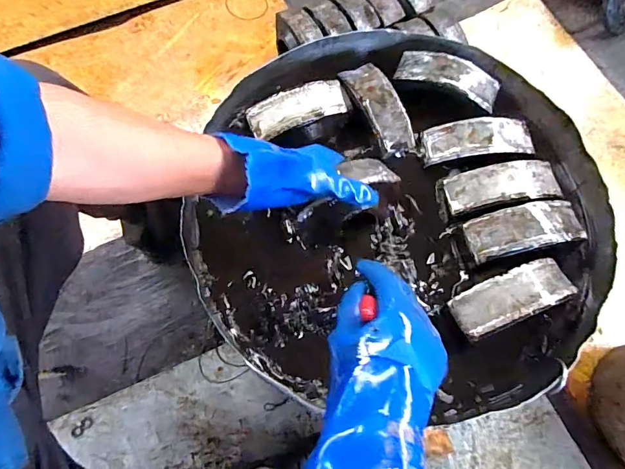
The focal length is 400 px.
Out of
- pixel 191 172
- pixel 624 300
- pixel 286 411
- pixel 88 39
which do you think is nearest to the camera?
pixel 191 172

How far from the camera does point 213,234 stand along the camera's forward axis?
57.6cm

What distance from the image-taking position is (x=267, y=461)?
0.68m

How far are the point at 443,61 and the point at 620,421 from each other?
2.410 ft

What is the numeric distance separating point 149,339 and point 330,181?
568 mm

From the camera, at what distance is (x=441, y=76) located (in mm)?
610

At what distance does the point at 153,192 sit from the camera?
0.40 meters

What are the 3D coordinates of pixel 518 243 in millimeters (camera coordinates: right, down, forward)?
(266, 12, 522)

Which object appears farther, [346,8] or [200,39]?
[200,39]

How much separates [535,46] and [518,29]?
71 millimetres

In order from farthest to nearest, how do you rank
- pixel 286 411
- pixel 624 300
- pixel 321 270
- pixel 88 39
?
pixel 88 39 → pixel 624 300 → pixel 286 411 → pixel 321 270

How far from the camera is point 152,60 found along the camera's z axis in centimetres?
111.5

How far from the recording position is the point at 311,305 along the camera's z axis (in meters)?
0.56

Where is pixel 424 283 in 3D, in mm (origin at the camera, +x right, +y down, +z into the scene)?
(156, 69, 563)

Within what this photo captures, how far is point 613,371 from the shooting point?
2.672 ft

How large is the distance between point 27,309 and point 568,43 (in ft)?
4.77

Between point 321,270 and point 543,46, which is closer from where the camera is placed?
point 321,270

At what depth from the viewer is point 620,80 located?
44.83 inches

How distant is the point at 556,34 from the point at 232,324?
1.25 metres

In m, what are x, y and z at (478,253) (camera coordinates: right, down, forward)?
(0.220, 0.025, 0.535)

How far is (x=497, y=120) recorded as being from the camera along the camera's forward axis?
59.2 cm

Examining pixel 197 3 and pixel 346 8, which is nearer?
pixel 346 8

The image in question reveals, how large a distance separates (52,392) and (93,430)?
11.9cm
